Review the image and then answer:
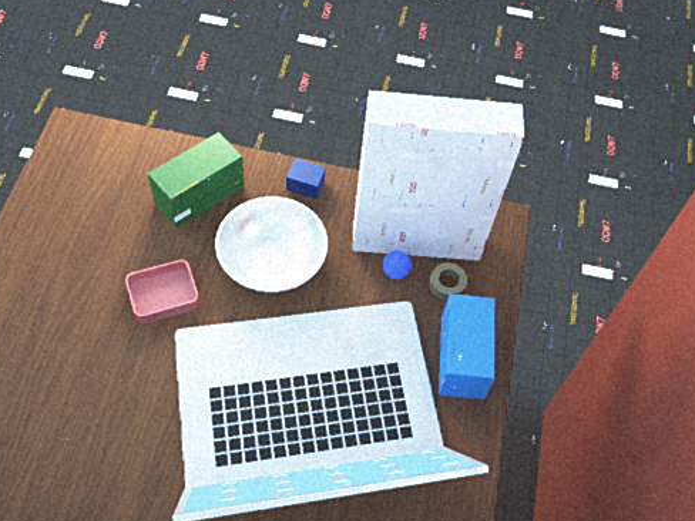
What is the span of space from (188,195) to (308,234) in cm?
18.5

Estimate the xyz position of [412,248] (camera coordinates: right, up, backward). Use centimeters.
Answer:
(9.9, 1.8, -132.3)

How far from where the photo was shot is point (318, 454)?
1161mm

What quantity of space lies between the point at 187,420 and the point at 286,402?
134 millimetres

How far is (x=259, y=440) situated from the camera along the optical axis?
116.6 centimetres

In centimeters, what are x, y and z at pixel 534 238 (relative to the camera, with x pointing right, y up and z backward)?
(51.2, 6.0, -235.8)

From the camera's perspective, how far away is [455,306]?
1.211 meters

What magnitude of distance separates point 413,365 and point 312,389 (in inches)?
5.80

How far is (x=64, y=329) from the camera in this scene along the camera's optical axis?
124.7cm

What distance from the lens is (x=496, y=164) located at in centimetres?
113.3

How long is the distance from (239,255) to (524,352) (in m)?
1.084

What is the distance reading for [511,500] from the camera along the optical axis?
78.22 inches

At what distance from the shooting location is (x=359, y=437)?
117.5 centimetres

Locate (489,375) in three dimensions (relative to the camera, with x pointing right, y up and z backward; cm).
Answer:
(19.0, -15.4, -116.1)

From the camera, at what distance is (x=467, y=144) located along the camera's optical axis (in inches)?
43.34

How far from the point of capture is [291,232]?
133.9 cm

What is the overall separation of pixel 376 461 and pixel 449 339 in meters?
0.193
